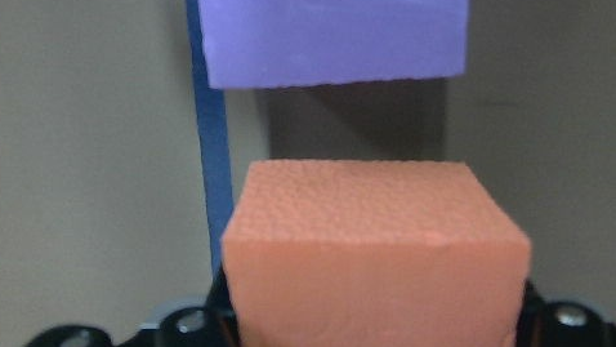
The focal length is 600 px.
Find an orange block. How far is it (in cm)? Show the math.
Location: (378, 275)
Edges: (231, 292), (522, 292)
Span in the image = 522 - 231 = 291 px
Physical span ~ 5.7 cm
Depth = focal length * physical span / span in the image = 600 * 5.7 / 291 = 11.8 cm
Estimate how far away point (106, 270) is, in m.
0.221
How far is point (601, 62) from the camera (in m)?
0.195
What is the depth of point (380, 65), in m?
0.134
